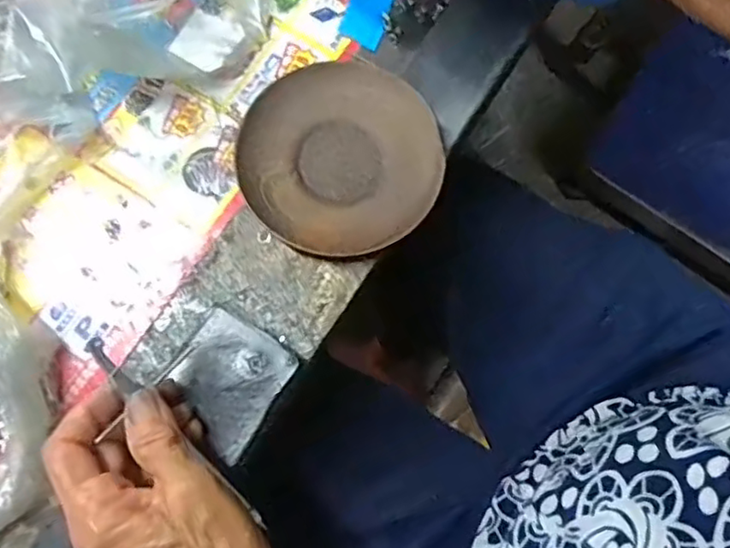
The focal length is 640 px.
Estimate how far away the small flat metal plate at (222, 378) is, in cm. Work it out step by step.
Edges: (292, 352), (218, 456)
Actual span ≈ 6.7 cm
Apparent span = √((292 - 218)² + (456 - 352)²) = 128 px
Distance = focal length × actual span / apparent span = 640 × 6.7 / 128 = 33.5 cm
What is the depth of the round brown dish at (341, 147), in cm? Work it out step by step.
Edges: (235, 159), (446, 159)
Actual span ≈ 12.3 cm
Apparent span = 446 - 235 = 211 px
Distance = focal length × actual span / apparent span = 640 × 12.3 / 211 = 37.3 cm
